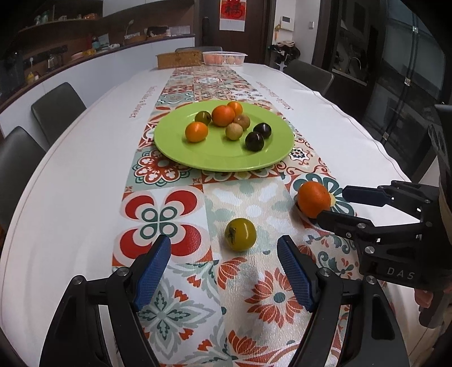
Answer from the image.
With the wicker box @ column 186, row 58 as the fixed target, is the green plate @ column 219, row 154 moved down or up in the image?
1. up 2. down
1
The yellow-green fruit @ column 240, row 231 is where the green plate @ column 219, row 154 needs to go. Does it have to move closer to the camera or farther from the camera?
1. closer 2. farther
1
To land on the white basket @ column 212, row 58, should the orange @ column 313, row 198 move up or down on screen?
1. up 2. down
1
